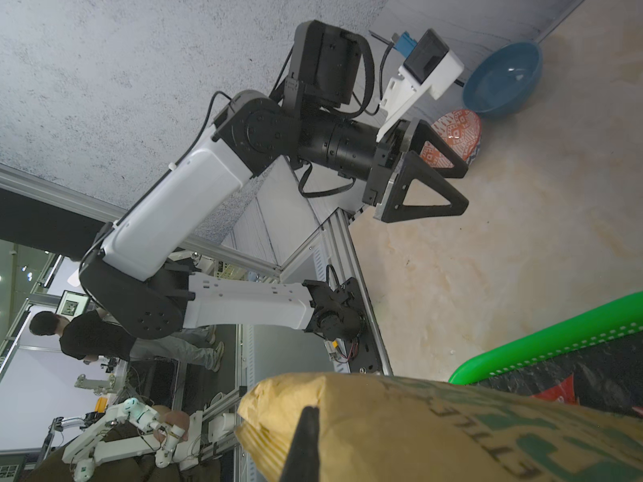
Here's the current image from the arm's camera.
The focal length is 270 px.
[request] I need to know if the blue bowl @ (500, 79) is closer than 30 cm to the camera. Format: JSON
[reply] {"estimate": false}
[request] How far off is pixel (488, 127) from the blue bowl @ (500, 79)? Answer in centimeters. Format: JSON
[reply] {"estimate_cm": 7.2}
[request] How much distance separates the camera from pixel (570, 305)? Answer in centimeters. Format: JSON
[reply] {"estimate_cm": 32.3}
[request] i need the depth for pixel (310, 41)
Answer in centimeters. Format: JSON
[reply] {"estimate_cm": 26.1}
[request] What's the camera's distance to pixel (166, 290)? Answer in centimeters. Format: JSON
[reply] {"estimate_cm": 32.5}
[request] closest to cam between pixel (488, 127) and pixel (236, 316)? Format: JSON
[reply] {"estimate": "pixel (236, 316)"}
